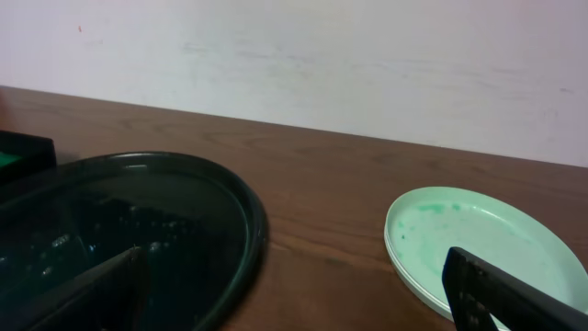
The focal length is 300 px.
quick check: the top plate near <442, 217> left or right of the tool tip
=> Right.
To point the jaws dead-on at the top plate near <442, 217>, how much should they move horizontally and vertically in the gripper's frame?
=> Right: 18.3 centimeters and down: 13.8 centimeters.
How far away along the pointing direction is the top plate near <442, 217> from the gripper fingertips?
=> 23.2 centimeters.
